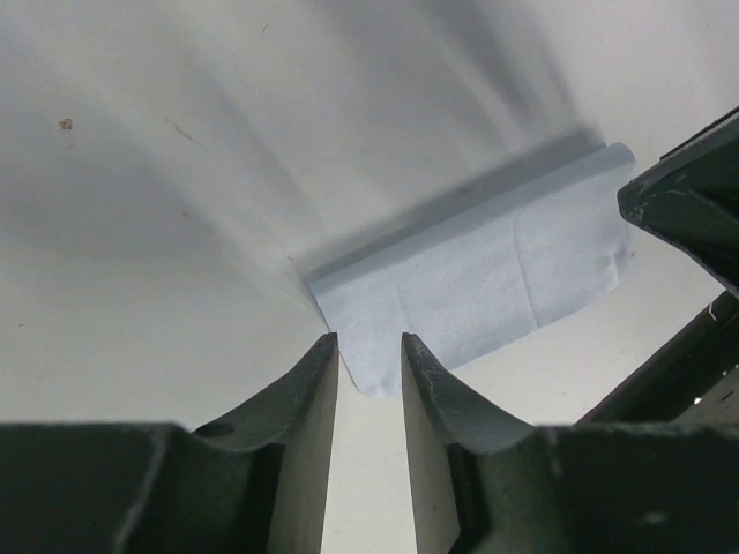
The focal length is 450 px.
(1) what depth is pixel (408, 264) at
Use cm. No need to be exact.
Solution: 19 cm.
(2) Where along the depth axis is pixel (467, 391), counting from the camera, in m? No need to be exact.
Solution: 0.09 m.
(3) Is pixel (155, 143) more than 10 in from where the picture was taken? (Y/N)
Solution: N.
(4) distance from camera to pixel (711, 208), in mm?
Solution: 126 mm.
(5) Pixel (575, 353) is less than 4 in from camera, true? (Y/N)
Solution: N.
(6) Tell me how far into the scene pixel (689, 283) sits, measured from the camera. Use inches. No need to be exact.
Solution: 9 in.
